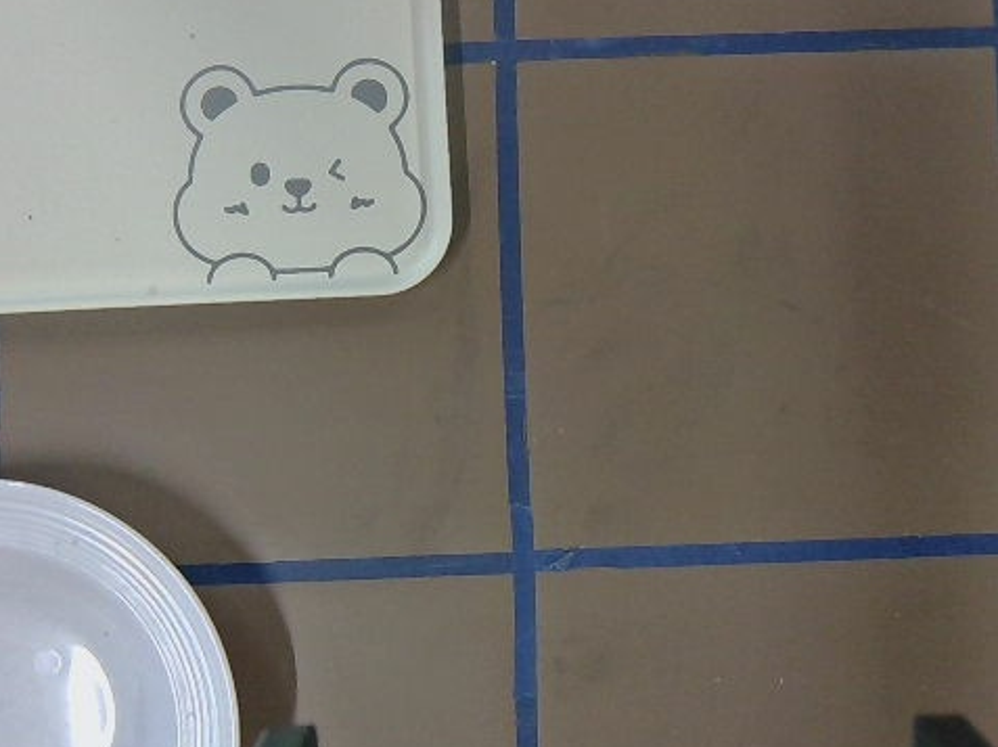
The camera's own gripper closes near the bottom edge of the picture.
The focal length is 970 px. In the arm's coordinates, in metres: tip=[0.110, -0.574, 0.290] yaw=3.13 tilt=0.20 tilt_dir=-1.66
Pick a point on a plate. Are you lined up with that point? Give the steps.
Plate: pixel (53, 731)
Spot straight below the gripper: (558, 569)
Error right in the picture ≈ -0.232 m
Error up in the picture ≈ -0.069 m
Picture right, in the arm's axes = (cos(yaw), sin(yaw)) = (cos(3.13), sin(3.13)) = (-1.000, 0.012)
Picture up, in the arm's axes = (-sin(yaw), cos(yaw)) = (-0.012, -1.000)
Move = error right * picture right + error up * picture up = -0.232 * (-1.000, 0.012) + (-0.069) * (-0.012, -1.000) = (0.233, 0.066) m
Target = tip + move = (0.110, -0.574) + (0.233, 0.066) = (0.343, -0.508) m
Distance to move = sqrt(0.233^2 + 0.066^2) = 0.242 m
Lined up (within 0.02 m)? 0.242 >= 0.02, so no
